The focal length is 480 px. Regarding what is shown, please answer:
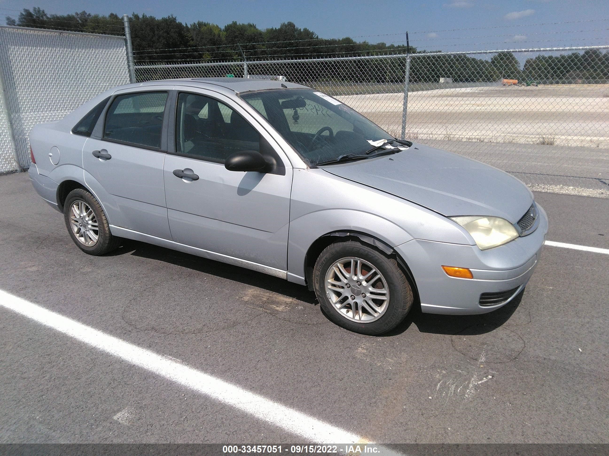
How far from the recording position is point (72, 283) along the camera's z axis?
4391mm

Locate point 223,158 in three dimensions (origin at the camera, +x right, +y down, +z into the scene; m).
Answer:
(-0.64, -0.55, 3.84)

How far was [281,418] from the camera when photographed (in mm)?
2648

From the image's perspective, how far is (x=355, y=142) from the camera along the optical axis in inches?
162

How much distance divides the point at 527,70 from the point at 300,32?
47.8 meters

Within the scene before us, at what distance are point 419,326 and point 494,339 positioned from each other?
52cm

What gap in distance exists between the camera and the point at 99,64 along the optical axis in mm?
10680

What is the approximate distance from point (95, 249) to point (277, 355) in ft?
8.68

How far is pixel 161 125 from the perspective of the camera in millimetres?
4191

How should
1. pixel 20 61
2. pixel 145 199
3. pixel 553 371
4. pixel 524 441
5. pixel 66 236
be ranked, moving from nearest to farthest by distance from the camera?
pixel 524 441 < pixel 553 371 < pixel 145 199 < pixel 66 236 < pixel 20 61

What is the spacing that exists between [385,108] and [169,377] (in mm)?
22078

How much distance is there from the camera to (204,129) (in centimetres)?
401

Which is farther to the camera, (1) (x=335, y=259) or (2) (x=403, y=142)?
(2) (x=403, y=142)

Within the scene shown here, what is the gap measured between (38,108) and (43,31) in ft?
4.89

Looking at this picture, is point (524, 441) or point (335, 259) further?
point (335, 259)

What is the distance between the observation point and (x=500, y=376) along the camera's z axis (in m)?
2.96

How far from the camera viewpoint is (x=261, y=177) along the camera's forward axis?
3598 millimetres

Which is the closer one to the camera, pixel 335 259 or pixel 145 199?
pixel 335 259

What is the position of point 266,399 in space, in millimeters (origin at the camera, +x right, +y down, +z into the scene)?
(-224, 999, 2812)

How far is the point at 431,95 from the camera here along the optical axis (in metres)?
18.0

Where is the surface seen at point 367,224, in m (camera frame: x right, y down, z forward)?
(0.41, -0.02, 3.20)

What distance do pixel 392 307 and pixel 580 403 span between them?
3.92ft

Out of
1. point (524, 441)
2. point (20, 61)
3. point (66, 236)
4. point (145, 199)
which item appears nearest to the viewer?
point (524, 441)
